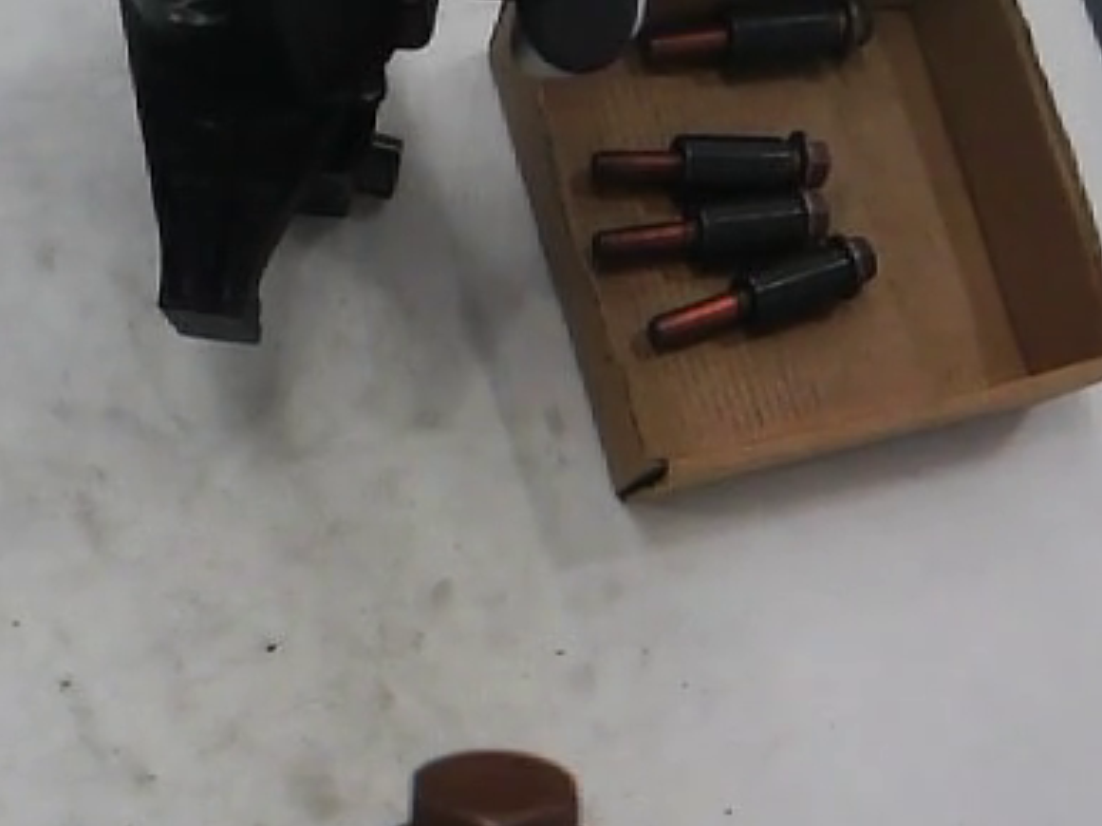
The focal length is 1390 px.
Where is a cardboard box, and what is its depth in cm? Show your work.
Position in the image: (989, 309)
Endpoints: (551, 262), (1063, 139)
Size in pixels = √((1063 − 551)² + (262 − 139)²) = 527 px
Real size ≈ 16.2 cm
Distance = focal length × real size / size in pixels = 1390 × 16.2 / 527 = 42.7 cm
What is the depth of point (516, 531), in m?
0.41
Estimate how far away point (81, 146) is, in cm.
39.9
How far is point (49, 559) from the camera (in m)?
0.38
